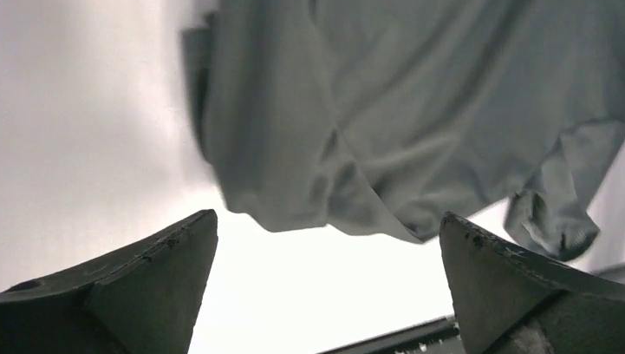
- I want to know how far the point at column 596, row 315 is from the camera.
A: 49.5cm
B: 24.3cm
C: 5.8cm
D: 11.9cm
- C
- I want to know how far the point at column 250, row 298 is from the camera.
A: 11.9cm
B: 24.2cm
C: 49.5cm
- B
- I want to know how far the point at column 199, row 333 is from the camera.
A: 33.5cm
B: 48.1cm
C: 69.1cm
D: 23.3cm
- D
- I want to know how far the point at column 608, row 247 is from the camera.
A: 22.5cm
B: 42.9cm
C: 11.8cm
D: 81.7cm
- B
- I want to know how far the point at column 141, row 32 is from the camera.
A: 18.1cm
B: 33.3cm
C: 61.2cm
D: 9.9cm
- A
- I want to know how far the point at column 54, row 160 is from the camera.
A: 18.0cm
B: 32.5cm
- A
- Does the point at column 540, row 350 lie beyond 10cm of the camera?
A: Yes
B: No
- B
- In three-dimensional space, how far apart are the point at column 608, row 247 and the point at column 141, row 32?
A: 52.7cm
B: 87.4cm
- A
